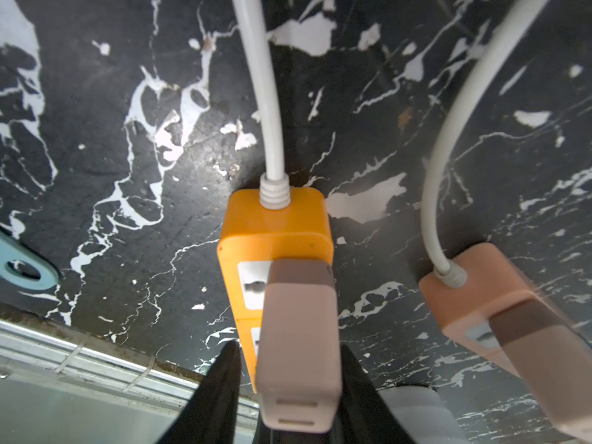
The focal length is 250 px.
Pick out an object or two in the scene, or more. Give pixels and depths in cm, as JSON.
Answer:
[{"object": "pink plug", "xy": [299, 346], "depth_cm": 7.8}]

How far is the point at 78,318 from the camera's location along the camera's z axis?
179 millimetres

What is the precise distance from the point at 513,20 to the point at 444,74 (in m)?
0.02

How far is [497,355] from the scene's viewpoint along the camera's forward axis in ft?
0.55

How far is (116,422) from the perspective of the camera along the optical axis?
0.31 meters

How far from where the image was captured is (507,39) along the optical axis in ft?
0.26

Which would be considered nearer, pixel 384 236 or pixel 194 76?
pixel 194 76

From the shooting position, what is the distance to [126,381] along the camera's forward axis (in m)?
0.25

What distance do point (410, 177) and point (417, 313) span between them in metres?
0.12

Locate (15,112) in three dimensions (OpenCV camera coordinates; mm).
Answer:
(-112, -41, 95)

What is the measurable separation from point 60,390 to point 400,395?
0.34 metres

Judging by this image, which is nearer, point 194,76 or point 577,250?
point 194,76

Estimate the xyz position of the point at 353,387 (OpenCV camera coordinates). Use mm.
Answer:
(16, 44, 72)

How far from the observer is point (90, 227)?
13.0 cm

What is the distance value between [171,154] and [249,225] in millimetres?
47

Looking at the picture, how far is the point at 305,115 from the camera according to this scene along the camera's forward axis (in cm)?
10.1

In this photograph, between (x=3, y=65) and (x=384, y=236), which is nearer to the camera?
(x=3, y=65)

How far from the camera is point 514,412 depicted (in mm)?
344
